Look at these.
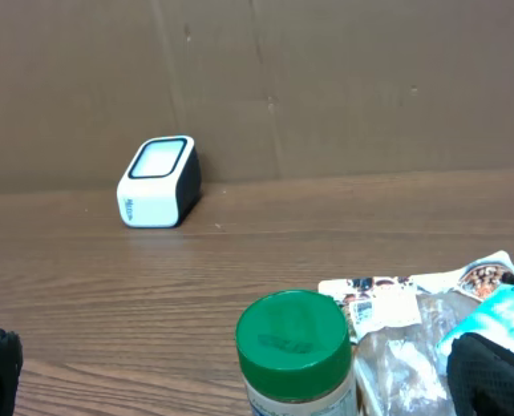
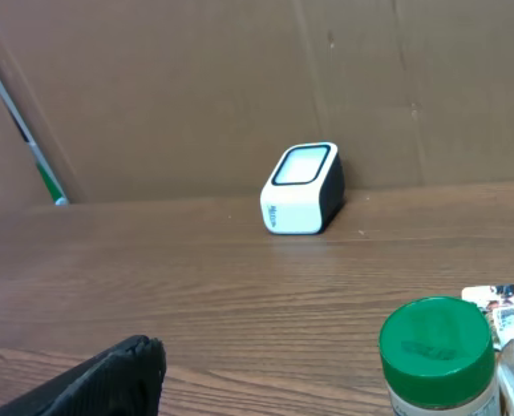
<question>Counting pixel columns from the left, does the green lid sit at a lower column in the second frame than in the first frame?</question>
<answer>No.</answer>
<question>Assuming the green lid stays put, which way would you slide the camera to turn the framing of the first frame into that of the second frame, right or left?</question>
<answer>Left.</answer>
